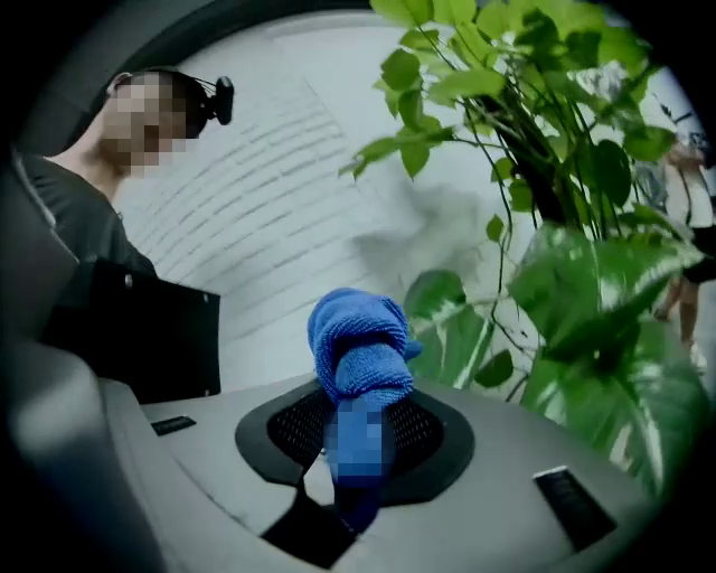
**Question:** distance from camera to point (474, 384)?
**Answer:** It's about 462 mm away.

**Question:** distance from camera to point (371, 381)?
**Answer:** It's about 66 mm away.

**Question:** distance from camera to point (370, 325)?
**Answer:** It's about 78 mm away.

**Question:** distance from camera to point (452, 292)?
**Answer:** It's about 240 mm away.

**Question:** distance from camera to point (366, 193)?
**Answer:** It's about 489 mm away.

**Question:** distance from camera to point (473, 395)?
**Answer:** It's about 62 mm away.

